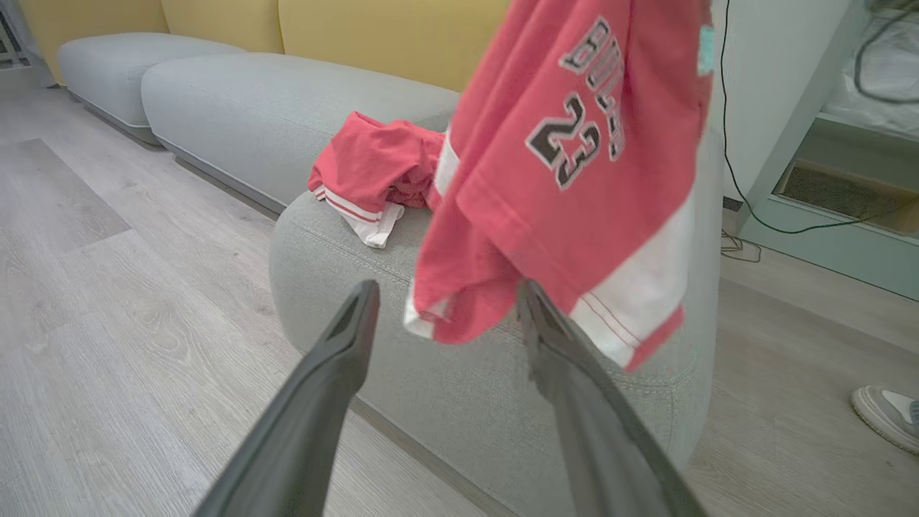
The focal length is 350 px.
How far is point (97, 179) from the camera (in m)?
1.228
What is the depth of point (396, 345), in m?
0.389
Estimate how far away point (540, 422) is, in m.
0.324
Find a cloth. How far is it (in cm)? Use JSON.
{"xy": [371, 177], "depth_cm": 37.1}
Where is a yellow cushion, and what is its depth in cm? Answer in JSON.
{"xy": [416, 40], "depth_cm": 116.6}
